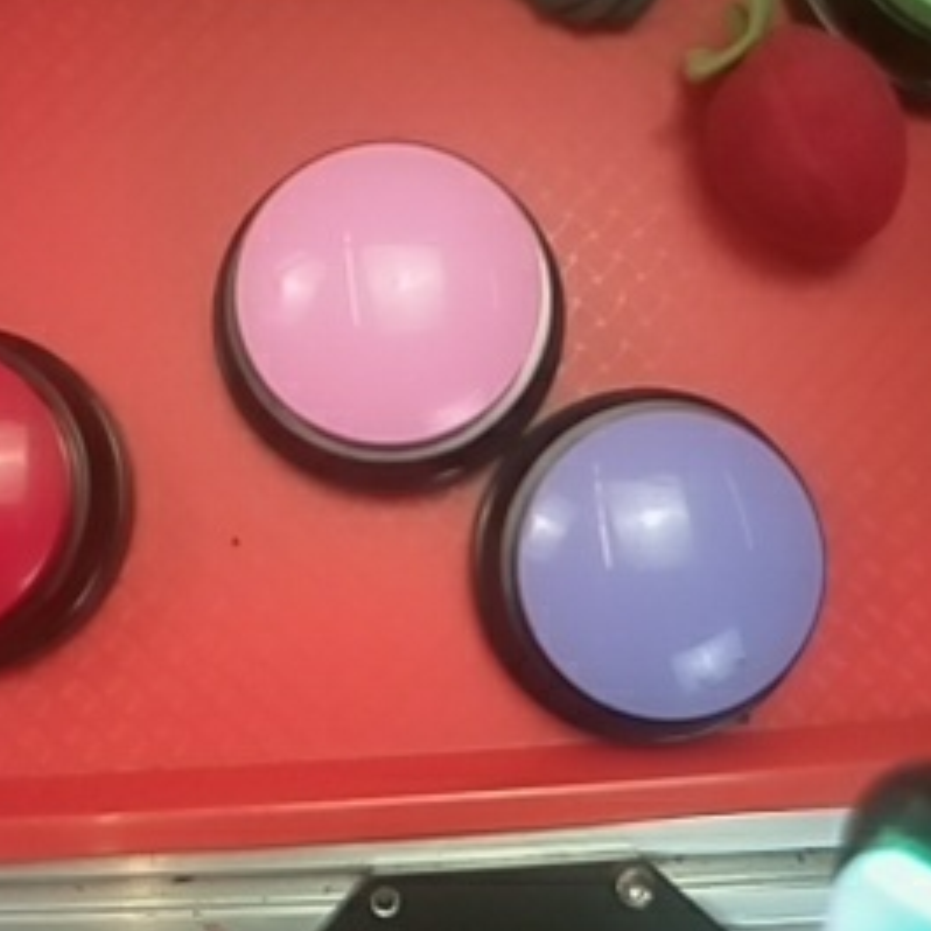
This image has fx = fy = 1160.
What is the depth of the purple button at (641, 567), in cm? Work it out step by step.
Real size: about 8.2 cm
Opposite edges: (477, 567), (827, 567)
Size in the image = 827 - 477 = 350 px
Depth = focal length * real size / size in the image = 1160 * 8.2 / 350 = 27.2 cm
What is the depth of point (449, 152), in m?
0.299
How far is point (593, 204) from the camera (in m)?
0.298
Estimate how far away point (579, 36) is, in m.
0.302
